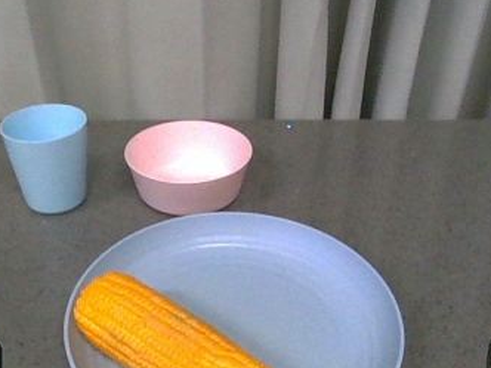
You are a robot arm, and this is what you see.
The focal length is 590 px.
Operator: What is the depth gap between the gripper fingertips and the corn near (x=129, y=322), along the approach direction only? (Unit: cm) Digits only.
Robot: 21
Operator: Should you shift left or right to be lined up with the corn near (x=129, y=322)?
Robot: left
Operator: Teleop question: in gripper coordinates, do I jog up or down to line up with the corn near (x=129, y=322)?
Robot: down
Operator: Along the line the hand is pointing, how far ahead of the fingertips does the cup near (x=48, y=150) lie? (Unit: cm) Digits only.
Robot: 39
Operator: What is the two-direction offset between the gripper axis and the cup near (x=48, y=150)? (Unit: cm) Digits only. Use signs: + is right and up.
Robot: (-14, -14)
